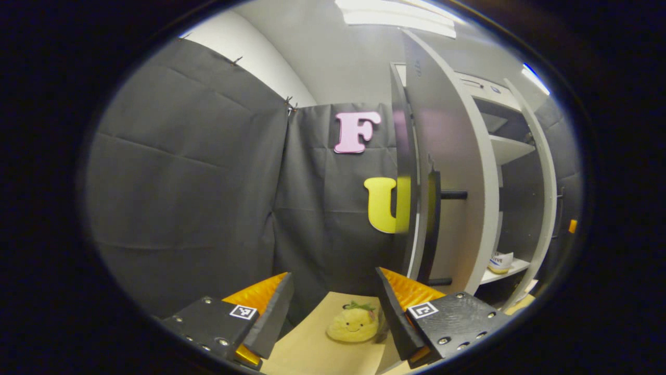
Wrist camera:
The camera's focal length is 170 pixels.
depth check: the point at (364, 269) beyond the point at (233, 213)?
Answer:
yes
Which is at less depth: the point at (276, 167) or the point at (217, 246)? Tell me briefly.
Answer:
The point at (217, 246) is closest.
Between the point at (217, 246) and the point at (331, 119), what's the distance (cm)? Tell me briefly.
Answer:
The distance is about 118.2 centimetres.
Can you tell how far the point at (360, 144) is from the camera (cm)? Tell me briefly.
Answer:
Around 105.9 centimetres.
is the point at (315, 265) further away than 46 centimetres from cam
Answer:
yes
